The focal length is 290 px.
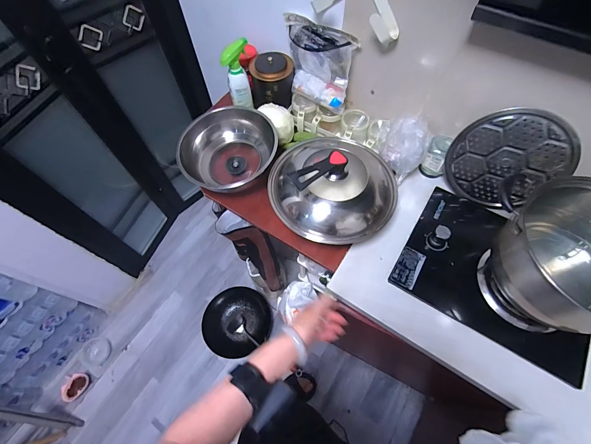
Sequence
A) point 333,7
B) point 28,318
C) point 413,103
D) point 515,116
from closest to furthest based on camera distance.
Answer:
point 515,116 → point 333,7 → point 413,103 → point 28,318

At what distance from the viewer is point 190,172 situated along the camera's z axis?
0.800 metres

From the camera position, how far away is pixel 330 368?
4.253 feet

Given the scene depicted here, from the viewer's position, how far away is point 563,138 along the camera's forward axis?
63.5cm

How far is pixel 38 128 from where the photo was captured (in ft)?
2.941

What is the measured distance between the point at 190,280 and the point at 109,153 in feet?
2.213

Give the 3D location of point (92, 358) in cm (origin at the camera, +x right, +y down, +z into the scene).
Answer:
(-89.2, 59.8, 130.2)

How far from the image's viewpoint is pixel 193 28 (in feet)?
3.488

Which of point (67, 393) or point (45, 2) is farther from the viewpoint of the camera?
point (67, 393)

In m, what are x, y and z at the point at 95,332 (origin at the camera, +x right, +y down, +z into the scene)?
(-0.910, 0.501, 1.347)

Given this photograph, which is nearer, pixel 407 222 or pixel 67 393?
pixel 407 222

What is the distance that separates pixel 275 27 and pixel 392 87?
557 mm

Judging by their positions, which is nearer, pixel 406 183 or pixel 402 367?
pixel 406 183

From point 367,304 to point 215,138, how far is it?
23.35 inches

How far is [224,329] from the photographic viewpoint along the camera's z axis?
1370mm

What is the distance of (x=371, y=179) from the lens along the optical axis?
730 mm

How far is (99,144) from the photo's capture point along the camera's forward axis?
1.116m

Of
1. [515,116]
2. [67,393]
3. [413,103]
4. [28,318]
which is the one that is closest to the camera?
[515,116]

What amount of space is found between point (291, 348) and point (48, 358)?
126.6 cm

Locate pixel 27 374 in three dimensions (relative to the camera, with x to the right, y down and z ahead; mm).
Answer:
(-1035, 586, 1141)

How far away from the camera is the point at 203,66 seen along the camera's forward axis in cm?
117.5

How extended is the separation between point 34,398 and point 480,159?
6.001ft

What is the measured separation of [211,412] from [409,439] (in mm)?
1141
